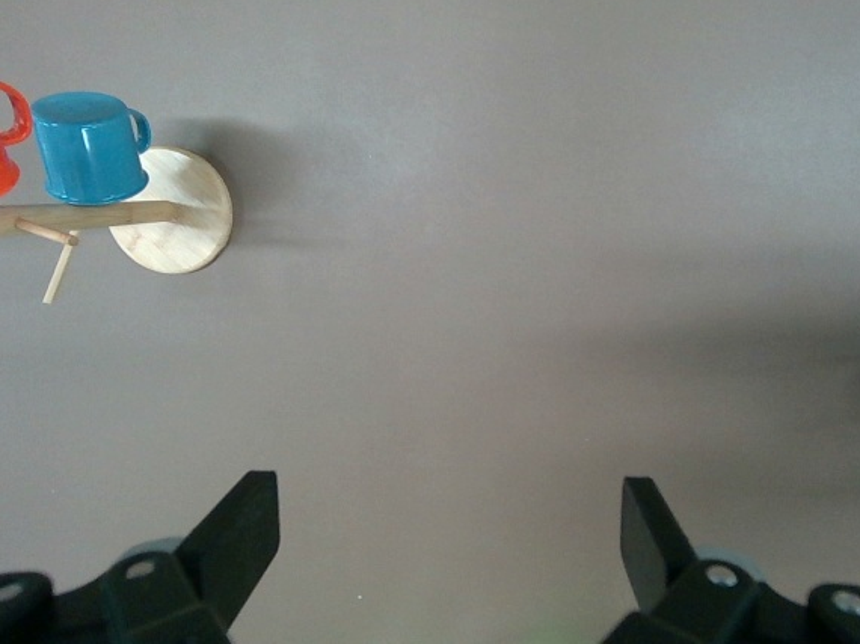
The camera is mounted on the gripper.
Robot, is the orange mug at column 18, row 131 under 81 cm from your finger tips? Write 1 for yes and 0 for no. 1
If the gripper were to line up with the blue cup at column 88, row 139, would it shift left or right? left
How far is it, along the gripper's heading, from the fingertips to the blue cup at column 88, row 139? 29.6 cm
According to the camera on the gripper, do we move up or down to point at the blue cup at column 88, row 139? up
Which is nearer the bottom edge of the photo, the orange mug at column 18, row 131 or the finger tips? the finger tips
